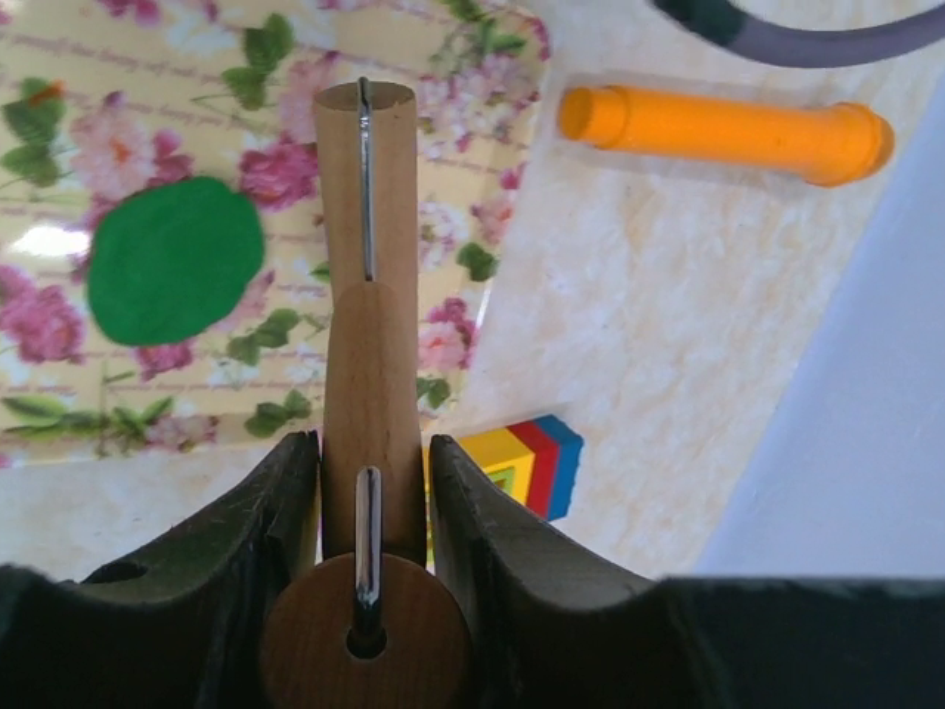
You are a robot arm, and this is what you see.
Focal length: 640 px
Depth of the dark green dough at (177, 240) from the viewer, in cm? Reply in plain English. The dark green dough at (177, 240) lies at roughly 25.6 centimeters from the camera.
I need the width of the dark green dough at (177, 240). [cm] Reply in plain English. Side to side, the width of the dark green dough at (177, 240) is about 7.3 centimeters.
